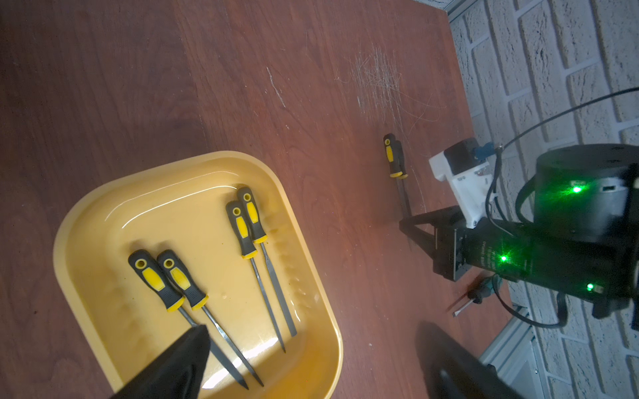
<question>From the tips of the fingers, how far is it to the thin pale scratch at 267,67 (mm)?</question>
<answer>307 mm</answer>
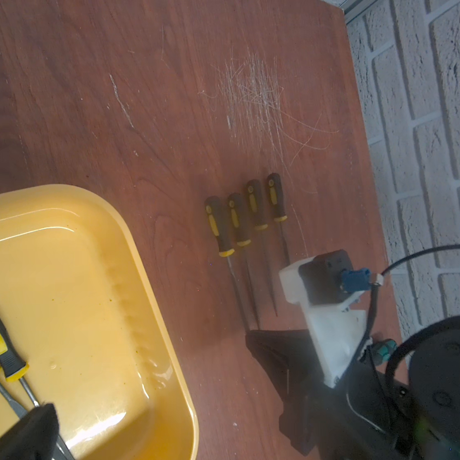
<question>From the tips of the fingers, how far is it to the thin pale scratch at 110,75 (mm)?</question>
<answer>306 mm</answer>
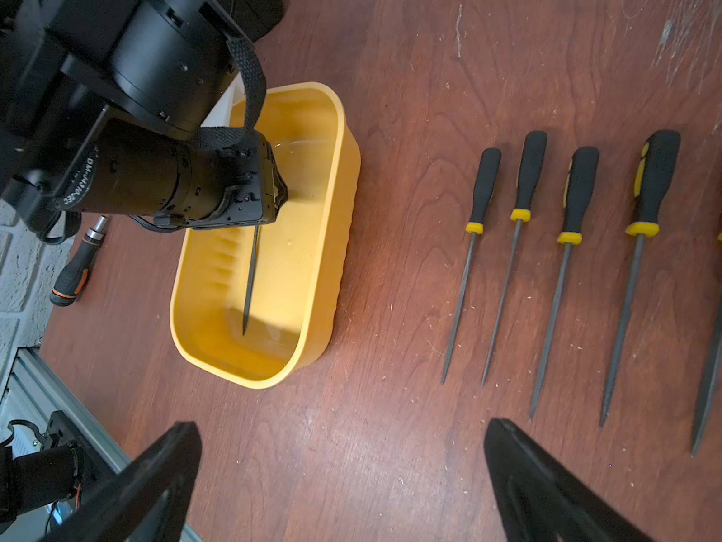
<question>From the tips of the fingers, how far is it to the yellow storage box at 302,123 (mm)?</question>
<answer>288 mm</answer>
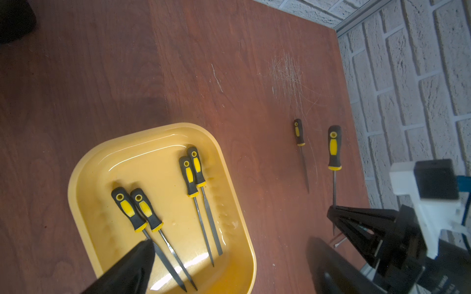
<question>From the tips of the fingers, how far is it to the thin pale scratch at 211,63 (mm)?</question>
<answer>305 mm</answer>
